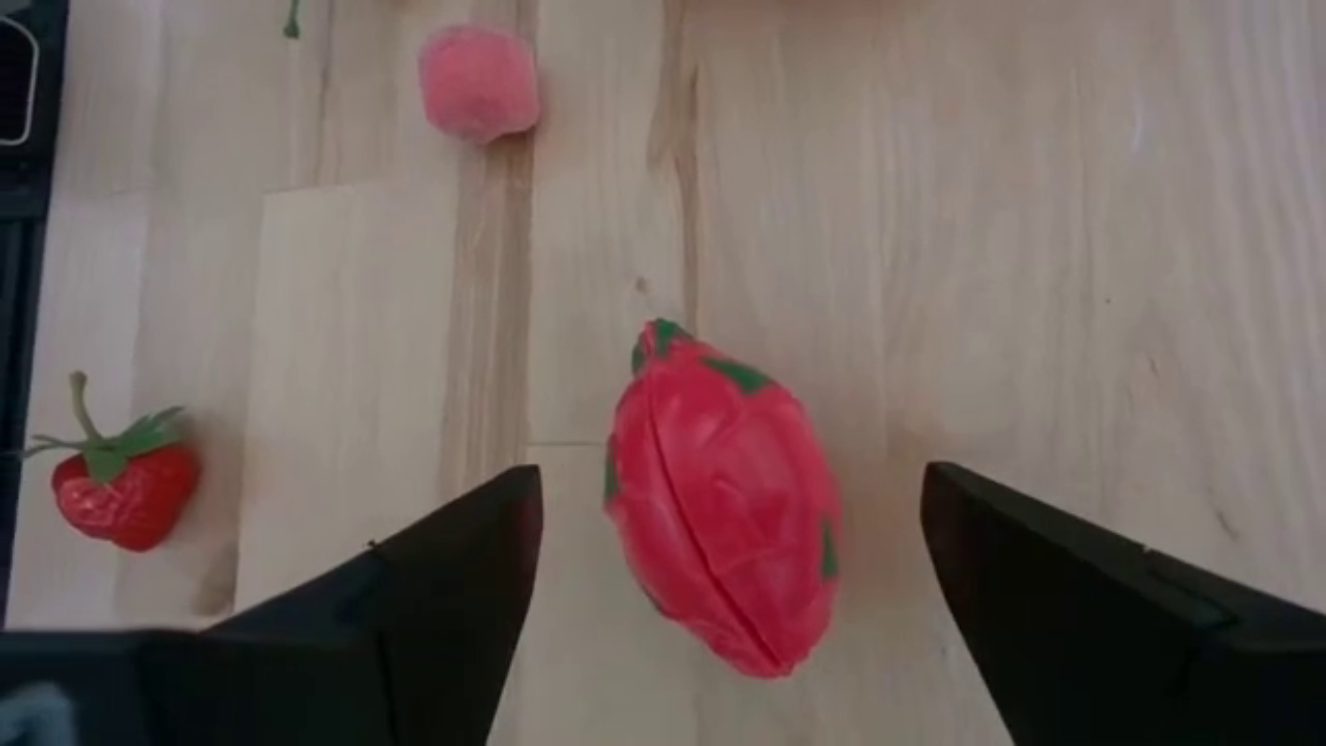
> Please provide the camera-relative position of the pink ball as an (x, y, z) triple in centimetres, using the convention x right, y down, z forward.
(-4.9, -8.2, 17.4)
